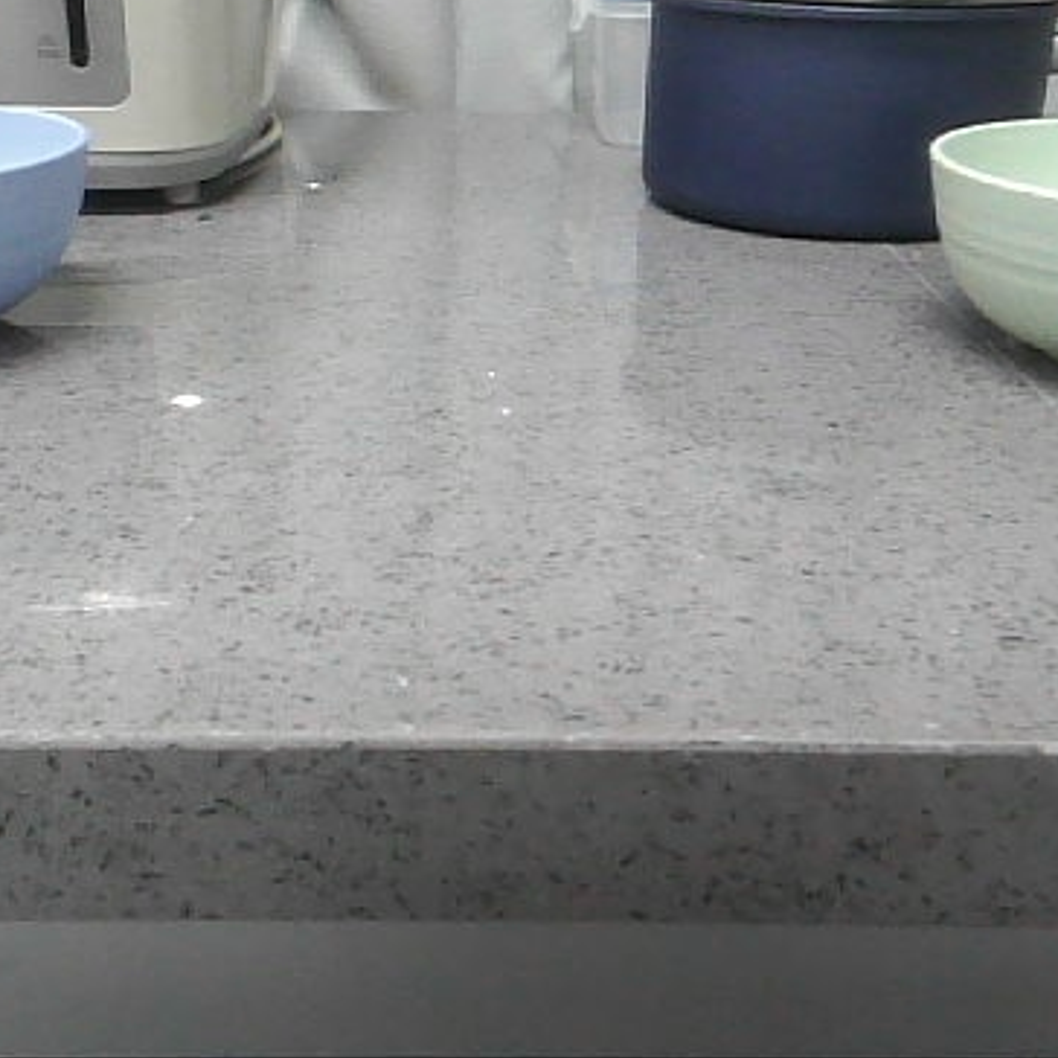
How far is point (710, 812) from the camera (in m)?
0.249
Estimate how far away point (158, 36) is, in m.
0.558
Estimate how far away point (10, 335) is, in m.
0.438
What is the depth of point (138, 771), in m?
0.245
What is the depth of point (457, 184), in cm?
84.9
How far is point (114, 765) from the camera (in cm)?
24.5
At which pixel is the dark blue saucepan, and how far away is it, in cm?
(774, 120), 53.3 cm
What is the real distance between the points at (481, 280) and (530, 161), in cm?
7.5
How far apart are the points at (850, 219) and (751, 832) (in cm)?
34.5
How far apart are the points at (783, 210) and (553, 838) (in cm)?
35.4
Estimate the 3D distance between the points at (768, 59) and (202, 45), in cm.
22.3
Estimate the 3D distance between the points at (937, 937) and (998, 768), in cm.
5.7
